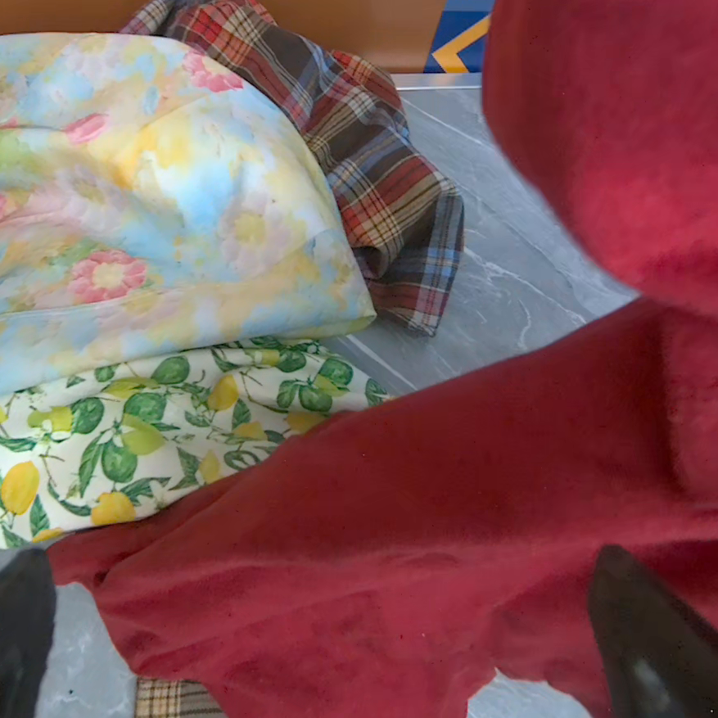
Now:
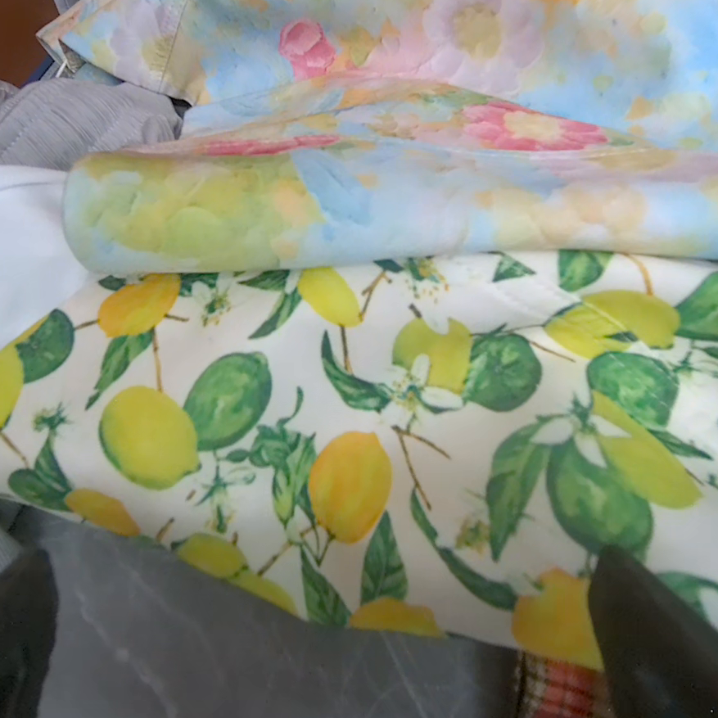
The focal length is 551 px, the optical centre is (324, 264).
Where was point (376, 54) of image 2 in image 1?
[33, 197]
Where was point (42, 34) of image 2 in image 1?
out of view
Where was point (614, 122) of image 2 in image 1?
[165, 247]
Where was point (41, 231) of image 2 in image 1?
out of view
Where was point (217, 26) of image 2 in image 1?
out of view
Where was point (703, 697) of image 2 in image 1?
on the gripper
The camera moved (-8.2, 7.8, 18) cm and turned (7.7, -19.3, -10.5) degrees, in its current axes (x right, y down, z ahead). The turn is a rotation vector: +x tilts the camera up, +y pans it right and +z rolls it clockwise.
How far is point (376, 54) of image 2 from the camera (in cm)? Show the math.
Same point in image 1: (33, 197)
Lens distortion: small, but non-square pixels can throw off triangulation
Depth ≈ 24.8 cm
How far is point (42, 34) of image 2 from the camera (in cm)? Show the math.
Same point in image 1: out of view, so can't triangulate
Depth ≈ 33.1 cm
